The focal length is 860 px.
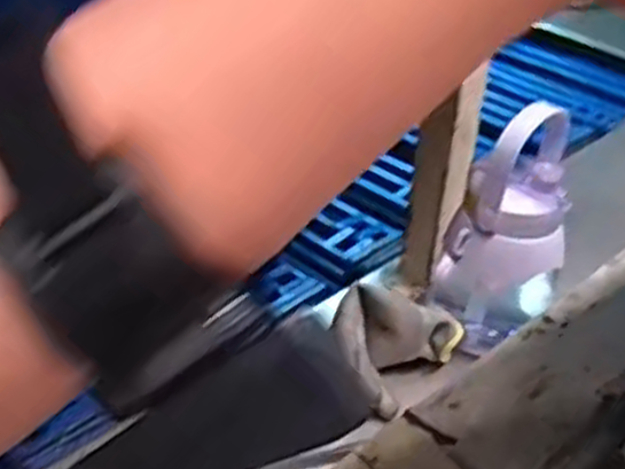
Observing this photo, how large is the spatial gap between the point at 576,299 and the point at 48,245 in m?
0.525

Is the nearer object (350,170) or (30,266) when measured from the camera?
(30,266)

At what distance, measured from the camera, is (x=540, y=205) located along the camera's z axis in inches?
28.77

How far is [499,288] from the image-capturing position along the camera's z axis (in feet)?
2.799

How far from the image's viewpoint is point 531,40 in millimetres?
1504

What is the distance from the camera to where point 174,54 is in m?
0.173

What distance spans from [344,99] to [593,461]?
1.259ft

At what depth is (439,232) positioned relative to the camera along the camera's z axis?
0.832 m

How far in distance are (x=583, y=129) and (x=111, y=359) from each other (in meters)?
1.161

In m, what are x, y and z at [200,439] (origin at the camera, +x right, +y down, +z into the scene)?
(-0.026, 0.047, 0.196)

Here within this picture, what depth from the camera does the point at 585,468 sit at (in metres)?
0.496

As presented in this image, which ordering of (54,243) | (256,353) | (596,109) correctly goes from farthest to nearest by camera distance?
1. (596,109)
2. (256,353)
3. (54,243)

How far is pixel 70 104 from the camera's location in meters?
0.172

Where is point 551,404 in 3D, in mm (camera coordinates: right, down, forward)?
(147, 105, 539)

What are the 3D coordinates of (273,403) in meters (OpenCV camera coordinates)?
(-0.009, 0.038, 0.193)

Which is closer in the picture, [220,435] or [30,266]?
[30,266]

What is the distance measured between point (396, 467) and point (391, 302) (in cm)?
25.9

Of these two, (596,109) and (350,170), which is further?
(596,109)

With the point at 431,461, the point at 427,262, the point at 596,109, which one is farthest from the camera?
the point at 596,109

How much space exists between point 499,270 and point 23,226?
0.722 metres

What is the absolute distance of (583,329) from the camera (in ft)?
1.979

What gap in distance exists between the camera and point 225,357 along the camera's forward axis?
7.53 inches
